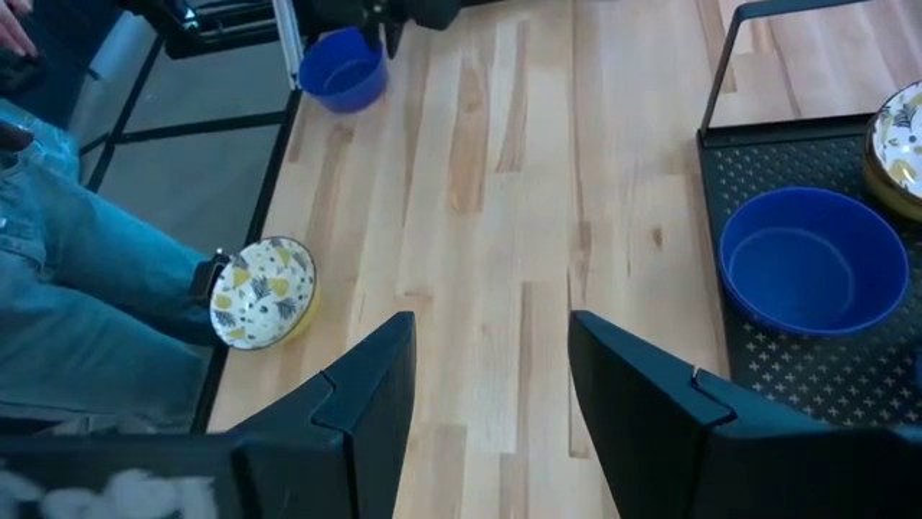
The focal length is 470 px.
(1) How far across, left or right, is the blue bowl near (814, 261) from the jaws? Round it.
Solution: right: 28 cm
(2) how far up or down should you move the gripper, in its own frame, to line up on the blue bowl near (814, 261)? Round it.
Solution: down: 8 cm
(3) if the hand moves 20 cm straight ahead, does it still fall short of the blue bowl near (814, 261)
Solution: yes
